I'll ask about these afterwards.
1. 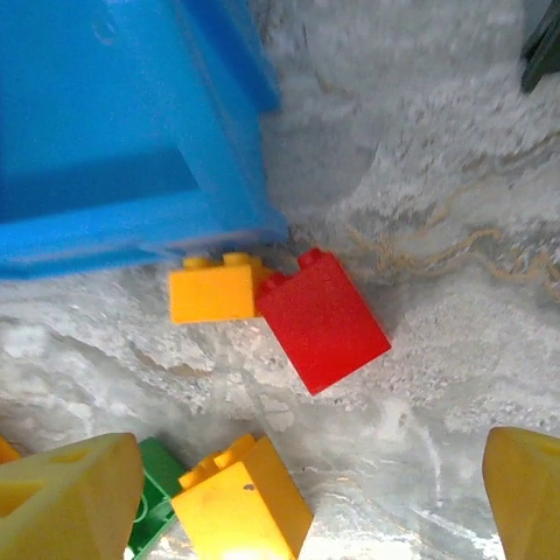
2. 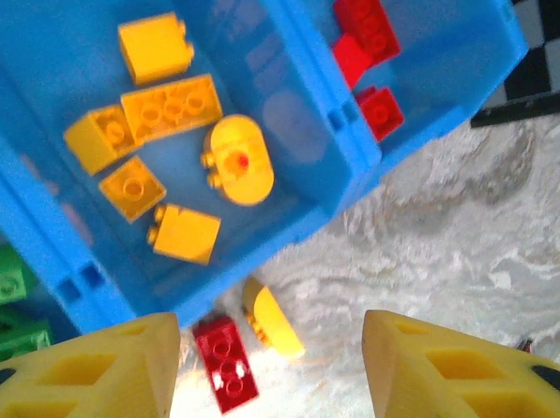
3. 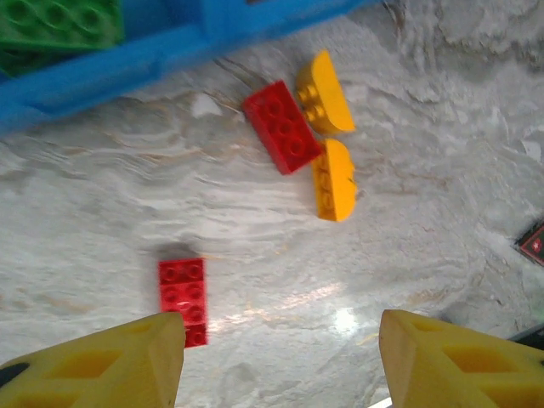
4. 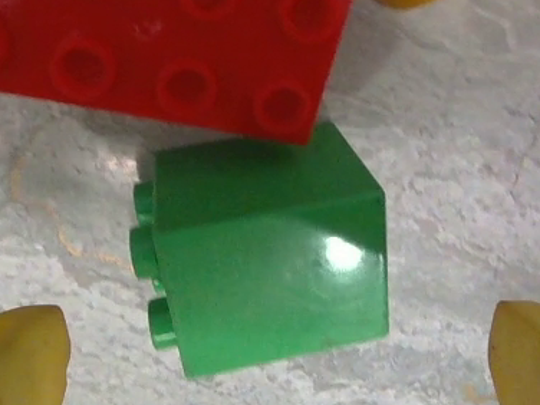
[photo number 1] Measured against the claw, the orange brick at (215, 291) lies left.
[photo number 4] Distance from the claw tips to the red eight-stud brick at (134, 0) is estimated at 6 centimeters.
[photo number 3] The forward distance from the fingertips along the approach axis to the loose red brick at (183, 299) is 11 centimeters.
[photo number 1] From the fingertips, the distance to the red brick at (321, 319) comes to 7 centimeters.
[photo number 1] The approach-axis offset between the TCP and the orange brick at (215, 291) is 7 centimeters.
